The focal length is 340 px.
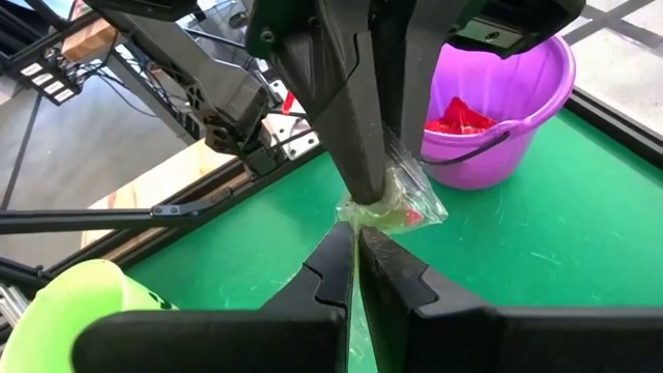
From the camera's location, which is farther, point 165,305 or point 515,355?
point 165,305

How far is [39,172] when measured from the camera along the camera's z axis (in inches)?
94.59

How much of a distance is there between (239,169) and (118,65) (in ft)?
3.592

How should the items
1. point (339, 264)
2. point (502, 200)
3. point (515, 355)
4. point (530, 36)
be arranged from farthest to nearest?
1. point (502, 200)
2. point (530, 36)
3. point (339, 264)
4. point (515, 355)

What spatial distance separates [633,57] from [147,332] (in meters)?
1.921

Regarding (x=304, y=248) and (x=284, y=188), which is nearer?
(x=304, y=248)

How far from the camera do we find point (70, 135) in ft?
8.374

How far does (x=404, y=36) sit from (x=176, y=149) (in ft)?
6.843

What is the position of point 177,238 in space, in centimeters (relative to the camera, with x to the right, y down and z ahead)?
(-22.7, 8.1, 50.3)

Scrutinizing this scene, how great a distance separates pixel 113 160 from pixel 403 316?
2.529 meters

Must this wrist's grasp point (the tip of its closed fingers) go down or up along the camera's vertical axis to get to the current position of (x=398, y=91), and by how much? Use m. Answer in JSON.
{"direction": "up", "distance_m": 0.048}

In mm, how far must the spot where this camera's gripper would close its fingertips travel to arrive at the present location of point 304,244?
326

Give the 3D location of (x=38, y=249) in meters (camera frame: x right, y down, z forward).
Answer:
(-1.647, 0.365, 1.889)

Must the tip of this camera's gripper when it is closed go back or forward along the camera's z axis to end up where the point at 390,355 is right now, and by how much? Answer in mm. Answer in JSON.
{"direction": "back", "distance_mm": 38}

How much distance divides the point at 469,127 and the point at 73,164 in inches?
107.73

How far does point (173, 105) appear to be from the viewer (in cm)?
149.9

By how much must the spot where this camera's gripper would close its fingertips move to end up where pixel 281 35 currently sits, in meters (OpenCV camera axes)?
(-0.028, -0.072, 0.013)

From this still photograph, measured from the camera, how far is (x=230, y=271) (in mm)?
442

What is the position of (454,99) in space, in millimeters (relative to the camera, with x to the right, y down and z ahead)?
(144, -98, 390)

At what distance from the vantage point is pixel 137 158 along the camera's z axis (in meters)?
2.077

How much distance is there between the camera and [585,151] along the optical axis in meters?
0.370

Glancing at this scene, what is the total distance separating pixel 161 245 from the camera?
1.640ft

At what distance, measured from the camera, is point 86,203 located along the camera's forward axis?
199.6 centimetres

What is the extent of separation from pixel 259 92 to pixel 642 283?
428 mm

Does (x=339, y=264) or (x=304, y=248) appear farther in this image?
(x=304, y=248)

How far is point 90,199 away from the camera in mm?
2006

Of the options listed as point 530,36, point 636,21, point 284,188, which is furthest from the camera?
point 636,21
